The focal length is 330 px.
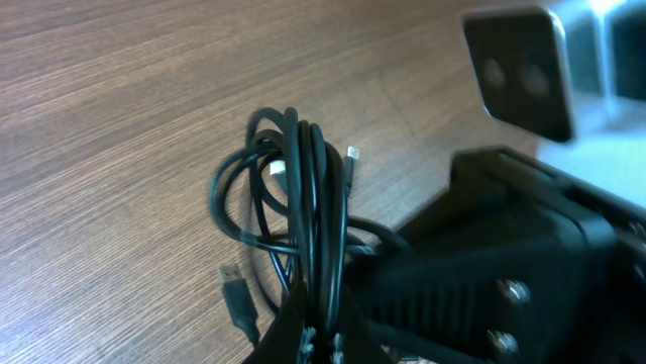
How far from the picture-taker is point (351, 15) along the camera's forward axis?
435 mm

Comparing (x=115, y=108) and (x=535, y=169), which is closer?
(x=535, y=169)

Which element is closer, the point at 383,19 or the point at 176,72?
the point at 176,72

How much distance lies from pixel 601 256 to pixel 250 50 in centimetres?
36.5

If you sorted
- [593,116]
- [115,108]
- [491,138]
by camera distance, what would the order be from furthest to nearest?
[491,138] > [115,108] > [593,116]

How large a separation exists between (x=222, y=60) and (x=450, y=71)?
308 millimetres

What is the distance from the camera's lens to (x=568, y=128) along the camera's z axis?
8.9 centimetres

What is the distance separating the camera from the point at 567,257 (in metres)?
0.089

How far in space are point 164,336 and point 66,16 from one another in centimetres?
31.7

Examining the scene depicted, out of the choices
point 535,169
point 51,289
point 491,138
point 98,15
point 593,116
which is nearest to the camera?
point 593,116

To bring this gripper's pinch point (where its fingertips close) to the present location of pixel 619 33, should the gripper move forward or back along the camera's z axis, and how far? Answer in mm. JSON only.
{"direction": "back", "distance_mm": 22}

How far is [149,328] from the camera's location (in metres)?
0.260

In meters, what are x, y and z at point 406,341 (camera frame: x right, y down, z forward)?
(0.027, 0.052, 0.106)

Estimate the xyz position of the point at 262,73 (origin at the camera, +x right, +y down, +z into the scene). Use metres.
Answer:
(-0.068, -0.122, 0.365)

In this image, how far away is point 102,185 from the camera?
0.282 meters

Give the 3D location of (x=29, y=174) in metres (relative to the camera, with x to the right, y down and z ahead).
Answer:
(-0.244, -0.007, 0.268)

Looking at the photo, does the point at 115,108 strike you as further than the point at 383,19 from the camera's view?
No

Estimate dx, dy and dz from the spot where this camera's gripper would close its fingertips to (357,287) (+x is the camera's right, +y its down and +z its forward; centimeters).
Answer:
(1.2, -0.1, 0.8)

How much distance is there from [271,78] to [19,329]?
1.002 feet

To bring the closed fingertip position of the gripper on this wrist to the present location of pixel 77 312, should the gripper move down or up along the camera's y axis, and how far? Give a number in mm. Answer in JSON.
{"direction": "down", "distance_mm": 66}

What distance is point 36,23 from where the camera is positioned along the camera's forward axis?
0.308 m

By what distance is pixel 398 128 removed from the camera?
398mm

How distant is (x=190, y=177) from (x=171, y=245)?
2.52 inches

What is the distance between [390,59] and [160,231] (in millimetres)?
341

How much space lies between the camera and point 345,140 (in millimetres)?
370

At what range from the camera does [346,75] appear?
40.0 cm

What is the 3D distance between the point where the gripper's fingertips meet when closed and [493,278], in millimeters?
52
